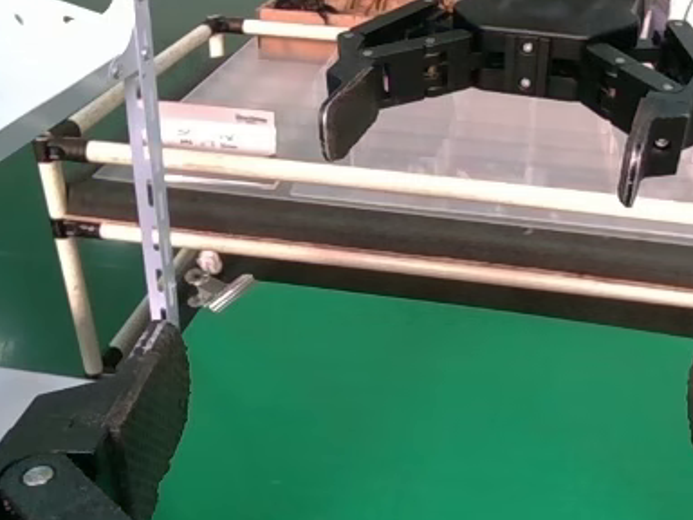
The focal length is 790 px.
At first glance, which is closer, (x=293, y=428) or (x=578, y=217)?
(x=293, y=428)

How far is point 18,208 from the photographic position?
2736 mm

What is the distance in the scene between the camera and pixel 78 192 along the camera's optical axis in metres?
1.209

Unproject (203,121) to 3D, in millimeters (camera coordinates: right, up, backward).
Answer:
(-216, 209, -1229)

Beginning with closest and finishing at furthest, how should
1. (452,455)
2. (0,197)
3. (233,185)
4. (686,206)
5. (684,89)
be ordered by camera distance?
(684,89) → (452,455) → (686,206) → (233,185) → (0,197)

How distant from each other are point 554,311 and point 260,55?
102.1 centimetres

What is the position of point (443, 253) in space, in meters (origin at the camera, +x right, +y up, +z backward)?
(0.137, 0.008, -1.104)

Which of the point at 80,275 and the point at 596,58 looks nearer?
the point at 596,58

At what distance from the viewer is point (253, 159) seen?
1.143 meters

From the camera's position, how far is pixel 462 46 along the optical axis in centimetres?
33.2

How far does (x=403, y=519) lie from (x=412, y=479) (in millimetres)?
43

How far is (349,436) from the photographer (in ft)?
2.293

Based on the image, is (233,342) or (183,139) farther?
(183,139)

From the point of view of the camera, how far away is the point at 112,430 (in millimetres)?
121

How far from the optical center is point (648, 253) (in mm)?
1033

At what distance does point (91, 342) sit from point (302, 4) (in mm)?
1132

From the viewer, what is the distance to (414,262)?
1.106 m

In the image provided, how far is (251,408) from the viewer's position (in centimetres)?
73.1

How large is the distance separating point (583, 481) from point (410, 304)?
0.301 m

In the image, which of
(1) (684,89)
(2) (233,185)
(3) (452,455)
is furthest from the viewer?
(2) (233,185)

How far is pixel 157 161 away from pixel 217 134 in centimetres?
45.3

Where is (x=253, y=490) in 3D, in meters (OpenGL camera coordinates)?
(-0.076, -0.190, -0.644)

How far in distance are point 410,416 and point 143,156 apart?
0.354 m
